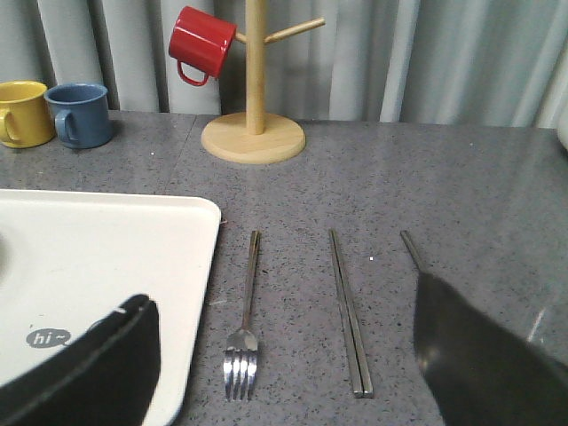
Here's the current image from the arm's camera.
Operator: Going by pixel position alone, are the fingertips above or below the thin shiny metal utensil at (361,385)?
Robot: above
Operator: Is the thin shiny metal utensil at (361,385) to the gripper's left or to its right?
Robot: right
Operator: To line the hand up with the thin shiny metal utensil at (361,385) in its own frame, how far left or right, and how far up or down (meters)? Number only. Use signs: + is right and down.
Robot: [+0.053, +0.161]
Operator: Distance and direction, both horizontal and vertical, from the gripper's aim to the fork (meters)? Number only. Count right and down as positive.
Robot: [-0.035, +0.154]
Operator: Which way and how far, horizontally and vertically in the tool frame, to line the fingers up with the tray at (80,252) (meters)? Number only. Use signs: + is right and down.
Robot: [-0.194, +0.118]
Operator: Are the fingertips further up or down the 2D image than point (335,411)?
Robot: up
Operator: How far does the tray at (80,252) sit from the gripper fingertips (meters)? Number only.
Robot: 0.354
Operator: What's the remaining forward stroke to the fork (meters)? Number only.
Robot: 0.163
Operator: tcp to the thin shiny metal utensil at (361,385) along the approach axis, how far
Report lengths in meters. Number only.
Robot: 0.150
